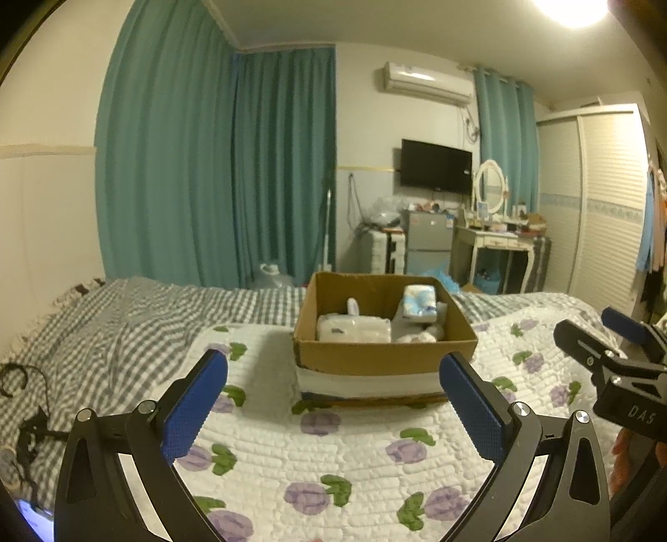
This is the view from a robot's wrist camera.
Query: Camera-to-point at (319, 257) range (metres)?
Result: The camera is 2.31 metres from the point at (319, 257).
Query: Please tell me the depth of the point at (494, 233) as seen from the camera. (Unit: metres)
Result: 1.82 metres from the camera.
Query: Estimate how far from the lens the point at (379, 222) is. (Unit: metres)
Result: Maybe 1.89 metres.
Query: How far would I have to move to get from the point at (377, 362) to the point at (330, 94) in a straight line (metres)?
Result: 2.37 metres
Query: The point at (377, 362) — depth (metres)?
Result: The depth is 0.27 metres.
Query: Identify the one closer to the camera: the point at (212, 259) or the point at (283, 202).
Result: The point at (212, 259) is closest.
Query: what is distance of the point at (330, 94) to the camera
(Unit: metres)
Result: Looks like 1.86 metres.
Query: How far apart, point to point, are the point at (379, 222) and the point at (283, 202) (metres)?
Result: They're about 0.88 metres apart.
